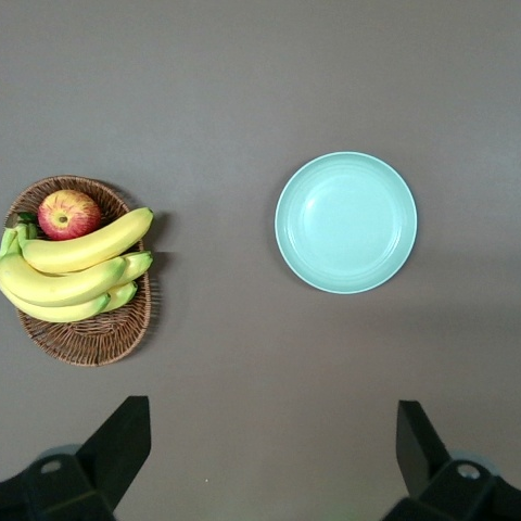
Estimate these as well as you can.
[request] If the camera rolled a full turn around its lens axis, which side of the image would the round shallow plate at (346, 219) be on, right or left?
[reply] right
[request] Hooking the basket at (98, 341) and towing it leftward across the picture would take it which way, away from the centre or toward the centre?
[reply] away from the centre
